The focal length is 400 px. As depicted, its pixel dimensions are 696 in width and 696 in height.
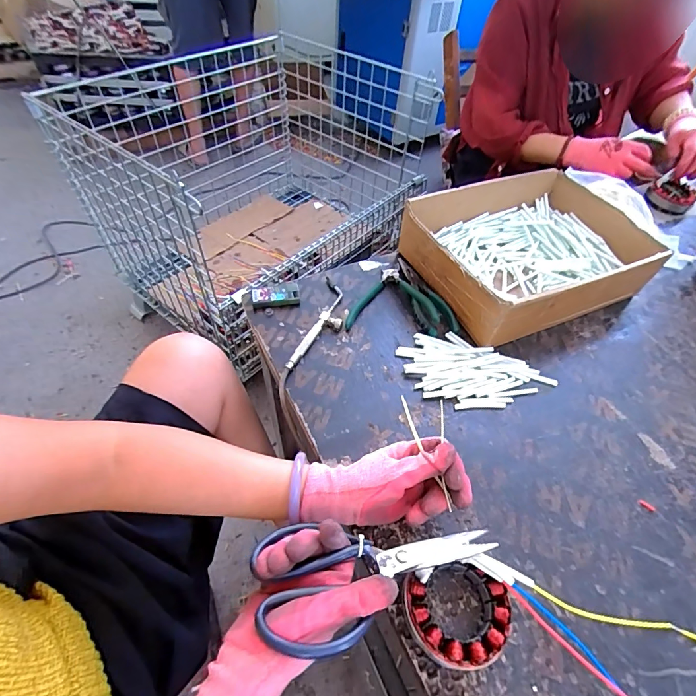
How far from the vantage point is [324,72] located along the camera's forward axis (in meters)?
1.251

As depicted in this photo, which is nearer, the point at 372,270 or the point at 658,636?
the point at 658,636

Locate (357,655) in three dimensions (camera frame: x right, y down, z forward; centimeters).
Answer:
(1.8, 58.8, 76.2)

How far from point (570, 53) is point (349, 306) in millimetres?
786

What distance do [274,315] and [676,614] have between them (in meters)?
0.529

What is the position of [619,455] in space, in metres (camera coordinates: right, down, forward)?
(0.311, 0.123, 0.456)

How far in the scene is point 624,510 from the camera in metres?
0.416

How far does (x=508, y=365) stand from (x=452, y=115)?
3.192ft

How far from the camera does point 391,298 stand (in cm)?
58.7

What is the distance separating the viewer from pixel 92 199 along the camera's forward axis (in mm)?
1062

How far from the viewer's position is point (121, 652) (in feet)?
1.168

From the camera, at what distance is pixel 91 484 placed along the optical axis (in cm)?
32.8

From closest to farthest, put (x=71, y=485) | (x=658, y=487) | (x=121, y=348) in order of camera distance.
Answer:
(x=71, y=485) < (x=658, y=487) < (x=121, y=348)

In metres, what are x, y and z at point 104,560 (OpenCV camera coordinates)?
(-0.231, 0.201, 0.378)

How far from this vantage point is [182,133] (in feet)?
4.139

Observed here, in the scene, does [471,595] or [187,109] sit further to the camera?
[187,109]

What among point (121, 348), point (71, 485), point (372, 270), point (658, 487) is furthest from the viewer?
point (121, 348)

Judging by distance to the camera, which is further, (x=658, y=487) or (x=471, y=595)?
(x=658, y=487)

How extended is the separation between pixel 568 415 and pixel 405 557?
289 mm

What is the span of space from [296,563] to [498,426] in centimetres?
28.1

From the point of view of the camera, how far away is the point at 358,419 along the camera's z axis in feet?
1.514

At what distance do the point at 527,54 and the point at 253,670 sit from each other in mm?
1128

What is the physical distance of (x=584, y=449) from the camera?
458 mm
